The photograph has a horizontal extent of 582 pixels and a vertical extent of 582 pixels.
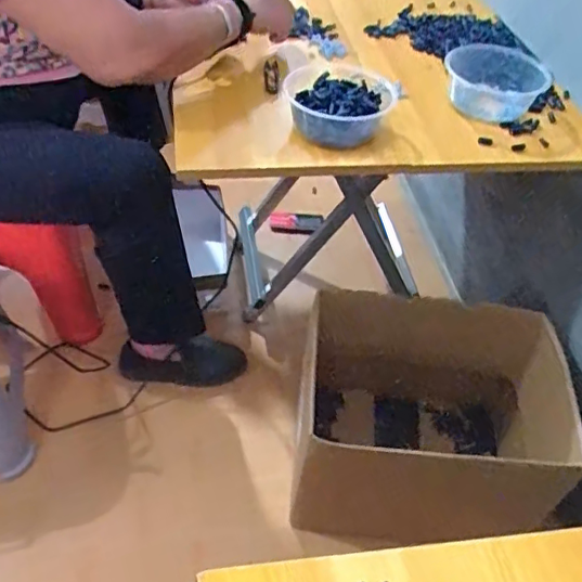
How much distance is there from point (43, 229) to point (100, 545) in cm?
54.3

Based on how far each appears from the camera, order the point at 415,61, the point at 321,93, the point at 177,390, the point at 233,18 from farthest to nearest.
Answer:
the point at 177,390 → the point at 415,61 → the point at 233,18 → the point at 321,93

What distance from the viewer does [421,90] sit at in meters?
0.98

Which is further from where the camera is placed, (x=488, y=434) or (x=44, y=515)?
(x=488, y=434)

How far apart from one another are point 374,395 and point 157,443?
398 mm

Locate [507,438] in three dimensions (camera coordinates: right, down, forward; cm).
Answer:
(36.9, 25.1, 103.7)

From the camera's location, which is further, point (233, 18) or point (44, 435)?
point (44, 435)

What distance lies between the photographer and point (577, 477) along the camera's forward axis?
800mm

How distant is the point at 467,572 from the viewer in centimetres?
42.4

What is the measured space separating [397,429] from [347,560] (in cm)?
69.0

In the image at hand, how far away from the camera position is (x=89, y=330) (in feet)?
3.96

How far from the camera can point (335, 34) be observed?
1.04 m

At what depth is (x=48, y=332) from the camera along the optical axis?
130.8 cm

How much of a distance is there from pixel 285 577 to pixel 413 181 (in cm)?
125.7

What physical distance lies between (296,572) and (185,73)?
735 mm

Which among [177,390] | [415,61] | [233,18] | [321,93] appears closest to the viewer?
[321,93]

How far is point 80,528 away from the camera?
962 mm

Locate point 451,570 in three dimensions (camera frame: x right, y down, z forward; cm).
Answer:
(11.3, 19.6, 42.4)

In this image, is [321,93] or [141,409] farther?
[141,409]

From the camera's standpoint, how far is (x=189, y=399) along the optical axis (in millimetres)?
1115

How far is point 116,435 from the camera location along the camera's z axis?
1069 mm

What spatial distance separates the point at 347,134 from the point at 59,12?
17.08 inches

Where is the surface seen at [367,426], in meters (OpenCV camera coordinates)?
(0.140, 0.247, 1.102)
